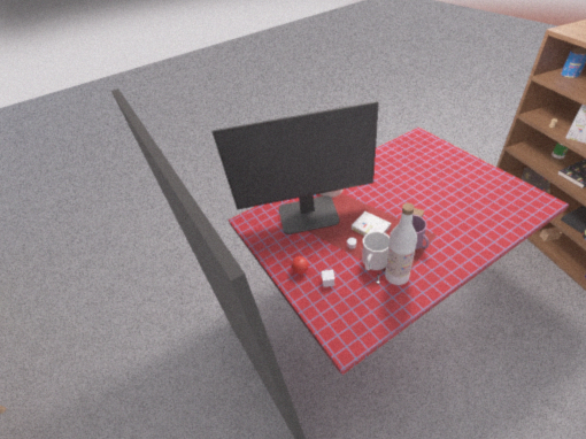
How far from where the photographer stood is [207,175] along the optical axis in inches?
108.81

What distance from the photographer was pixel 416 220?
1178 millimetres

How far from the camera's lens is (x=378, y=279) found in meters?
1.093

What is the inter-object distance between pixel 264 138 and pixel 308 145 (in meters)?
0.145

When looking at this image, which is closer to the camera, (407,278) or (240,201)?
(407,278)

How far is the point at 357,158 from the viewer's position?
120.0 cm

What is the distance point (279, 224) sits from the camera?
4.390 feet

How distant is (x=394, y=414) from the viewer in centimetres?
139.0

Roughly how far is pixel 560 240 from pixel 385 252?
146.3 centimetres

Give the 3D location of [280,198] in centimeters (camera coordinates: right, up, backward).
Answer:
(-4.4, 7.8, -126.8)

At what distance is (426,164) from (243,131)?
852 millimetres

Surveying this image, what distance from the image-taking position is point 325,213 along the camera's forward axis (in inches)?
52.65

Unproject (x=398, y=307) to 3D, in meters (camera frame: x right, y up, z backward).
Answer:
(0.317, -0.265, -1.023)

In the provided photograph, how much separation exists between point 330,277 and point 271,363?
481mm

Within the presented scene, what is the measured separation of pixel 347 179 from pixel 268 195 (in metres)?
0.294

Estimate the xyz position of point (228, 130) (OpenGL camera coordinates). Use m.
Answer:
(-0.195, 0.267, -1.058)

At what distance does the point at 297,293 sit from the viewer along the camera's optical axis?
110.3 cm

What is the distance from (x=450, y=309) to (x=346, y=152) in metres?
1.050

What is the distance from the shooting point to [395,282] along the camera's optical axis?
3.515 feet
